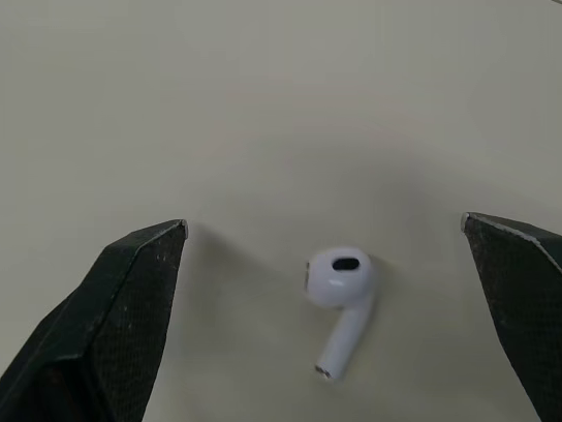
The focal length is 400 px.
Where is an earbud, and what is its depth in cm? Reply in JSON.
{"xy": [339, 280], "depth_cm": 9.7}
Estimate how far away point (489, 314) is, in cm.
9.7
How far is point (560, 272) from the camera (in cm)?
6.6
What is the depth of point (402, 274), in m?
0.103
